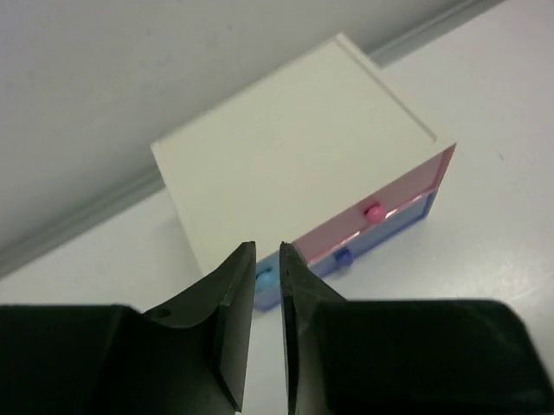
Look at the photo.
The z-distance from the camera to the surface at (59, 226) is 55.4 cm.
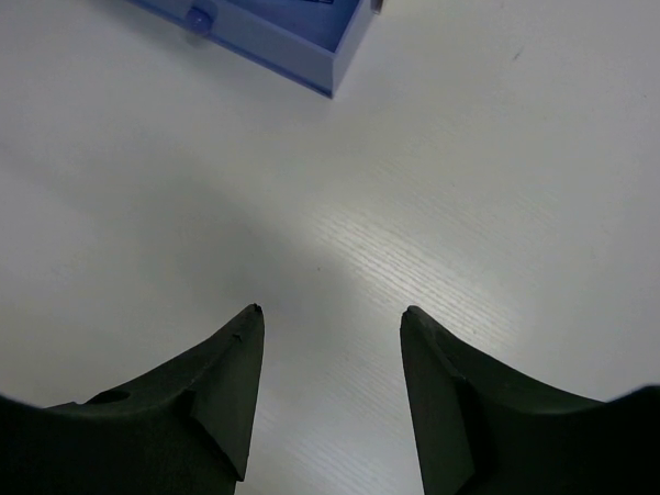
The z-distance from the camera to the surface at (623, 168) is 35.5 cm.
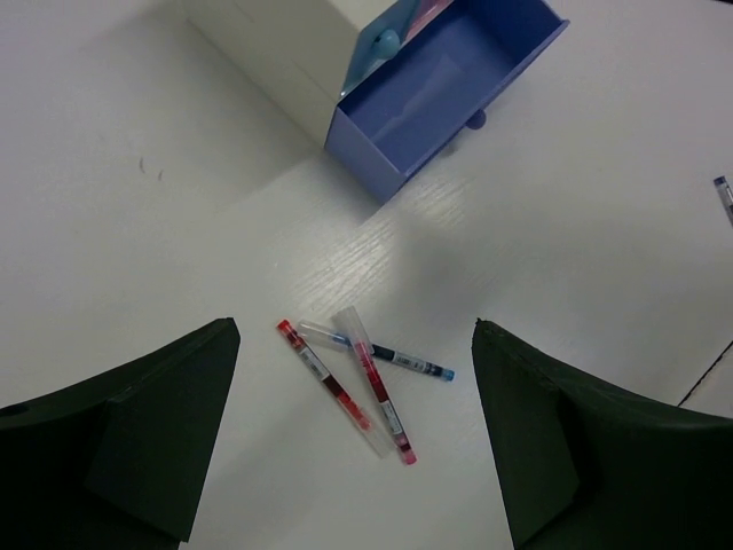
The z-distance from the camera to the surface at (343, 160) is 39.8 cm.
